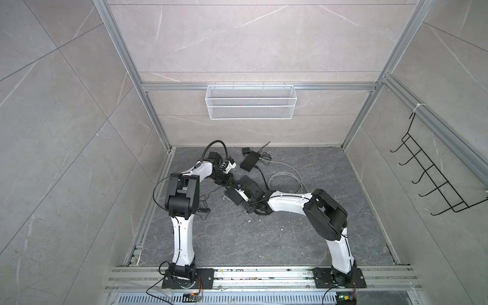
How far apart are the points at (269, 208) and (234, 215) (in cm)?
28.6
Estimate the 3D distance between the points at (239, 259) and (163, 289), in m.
0.315
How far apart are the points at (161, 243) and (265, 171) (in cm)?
64.7
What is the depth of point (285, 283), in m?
0.743
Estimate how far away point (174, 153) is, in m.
1.208
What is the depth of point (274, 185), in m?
1.042
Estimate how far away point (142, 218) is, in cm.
96.9
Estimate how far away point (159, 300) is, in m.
0.703
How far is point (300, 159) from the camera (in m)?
1.168
